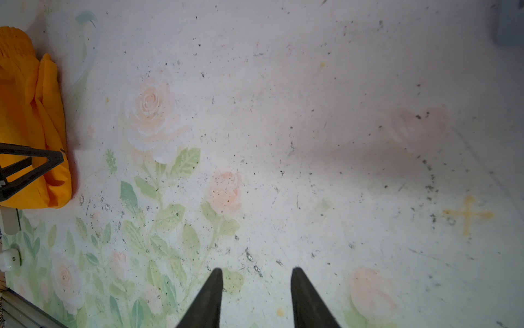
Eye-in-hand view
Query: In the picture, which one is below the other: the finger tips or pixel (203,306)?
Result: pixel (203,306)
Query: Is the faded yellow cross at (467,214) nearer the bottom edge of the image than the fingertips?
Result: no
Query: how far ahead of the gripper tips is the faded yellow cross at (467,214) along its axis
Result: 41 mm
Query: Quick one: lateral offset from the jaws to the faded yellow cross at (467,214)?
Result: 151 mm right
